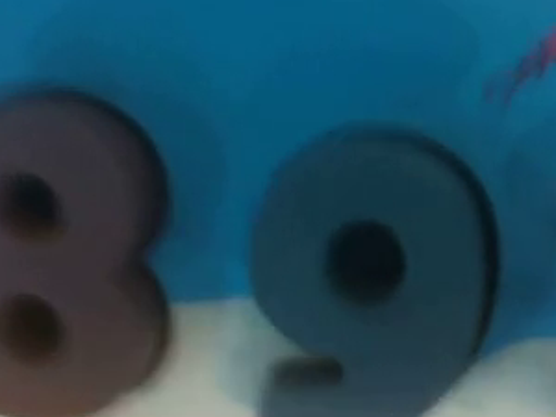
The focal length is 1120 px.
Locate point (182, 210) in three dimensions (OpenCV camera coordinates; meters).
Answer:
(-0.011, 0.000, 0.134)

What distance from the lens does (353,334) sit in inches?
5.08

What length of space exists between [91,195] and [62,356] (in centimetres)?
2.1

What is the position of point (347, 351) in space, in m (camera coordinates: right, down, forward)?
(0.008, 0.017, 0.130)

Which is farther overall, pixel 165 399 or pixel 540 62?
pixel 165 399

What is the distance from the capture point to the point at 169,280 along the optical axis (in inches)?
5.42

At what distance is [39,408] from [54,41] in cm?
4.4

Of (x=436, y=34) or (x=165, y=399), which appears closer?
(x=436, y=34)

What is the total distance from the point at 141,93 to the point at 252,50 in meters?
0.01

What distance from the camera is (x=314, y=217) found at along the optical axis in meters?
0.13

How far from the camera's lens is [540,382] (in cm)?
13.4

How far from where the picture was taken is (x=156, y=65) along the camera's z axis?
129 millimetres

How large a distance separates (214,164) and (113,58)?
0.02 meters

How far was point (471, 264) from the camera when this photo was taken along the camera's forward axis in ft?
0.41

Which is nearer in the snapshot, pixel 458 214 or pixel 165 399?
pixel 458 214

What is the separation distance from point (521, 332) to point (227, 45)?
4.8 cm

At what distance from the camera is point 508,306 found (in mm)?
131

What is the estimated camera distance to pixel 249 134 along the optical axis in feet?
0.42

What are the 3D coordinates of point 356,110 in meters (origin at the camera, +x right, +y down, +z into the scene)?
(0.009, -0.011, 0.126)

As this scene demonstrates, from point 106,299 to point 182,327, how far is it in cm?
1.2

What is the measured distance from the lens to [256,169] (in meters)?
0.13
